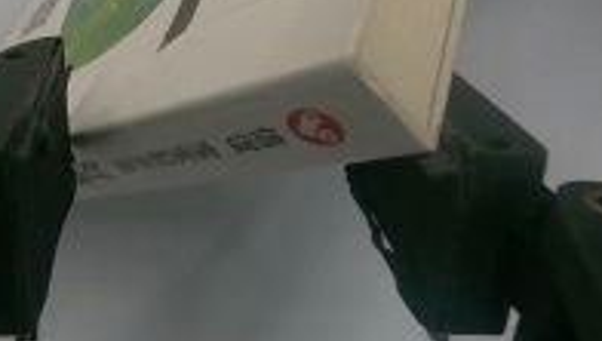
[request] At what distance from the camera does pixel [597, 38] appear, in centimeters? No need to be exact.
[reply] 23 cm
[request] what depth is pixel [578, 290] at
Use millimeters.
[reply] 72 mm
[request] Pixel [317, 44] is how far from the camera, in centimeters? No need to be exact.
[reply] 8 cm
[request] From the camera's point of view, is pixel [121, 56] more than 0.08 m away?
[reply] yes
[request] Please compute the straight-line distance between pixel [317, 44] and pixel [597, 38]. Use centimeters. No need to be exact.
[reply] 18 cm
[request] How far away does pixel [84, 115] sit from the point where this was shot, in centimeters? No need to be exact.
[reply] 11 cm
